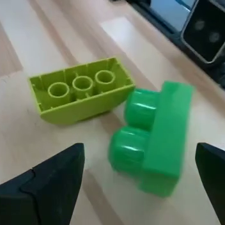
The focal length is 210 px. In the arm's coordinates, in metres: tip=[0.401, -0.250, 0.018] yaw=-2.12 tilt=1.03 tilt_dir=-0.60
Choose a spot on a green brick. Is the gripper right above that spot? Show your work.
Green brick: pixel (158, 138)
Spot straight below the gripper: (143, 153)
Offset right in the image ≈ 0.006 m
Offset up in the image ≈ 0.005 m
Image right, in the arm's axes = (cos(yaw), sin(yaw)) = (cos(-2.12), sin(-2.12)) = (-0.522, -0.853)
Image up, in the arm's axes = (-sin(yaw), cos(yaw)) = (0.853, -0.522)
Move = offset right × image right + offset up × image up = 0.006 × (-0.522, -0.853) + 0.005 × (0.853, -0.522) = (0.001, -0.008) m
Target = tip + move = (0.401, -0.250) + (0.001, -0.008) = (0.402, -0.258) m
Distance to move = √(0.001² + (-0.008)²) = 0.008 m
Lined up (within 0.02 m)? 0.008 < 0.02, so yes
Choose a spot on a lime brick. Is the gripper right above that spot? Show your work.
Lime brick: pixel (81, 89)
Spot straight below the gripper: (143, 153)
Offset right in the image ≈ -0.038 m
Offset up in the image ≈ 0.040 m
Image right, in the arm's axes = (cos(yaw), sin(yaw)) = (cos(-2.12), sin(-2.12)) = (-0.522, -0.853)
Image up, in the arm's axes = (-sin(yaw), cos(yaw)) = (0.853, -0.522)
Move = offset right × image right + offset up × image up = -0.038 × (-0.522, -0.853) + 0.040 × (0.853, -0.522) = (0.054, 0.012) m
Target = tip + move = (0.401, -0.250) + (0.054, 0.012) = (0.455, -0.238) m
Distance to move = √(0.054² + 0.012²) = 0.055 m
Lined up (within 0.02 m)? 0.055 ≥ 0.02, so no
